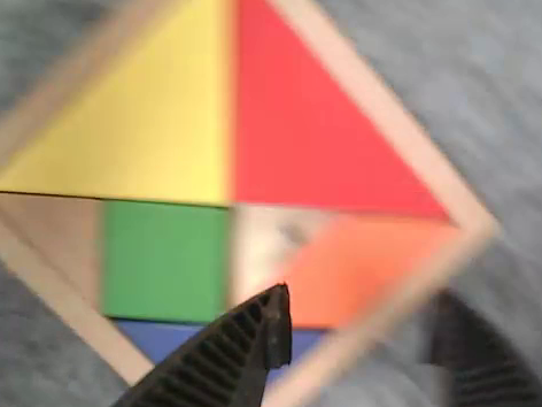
Side to side, the width of the green square near (x=165, y=250) is about 3.6 cm.
A straight line from the large red triangle near (x=309, y=151) to the green square near (x=165, y=250) would be 5.3 cm long.
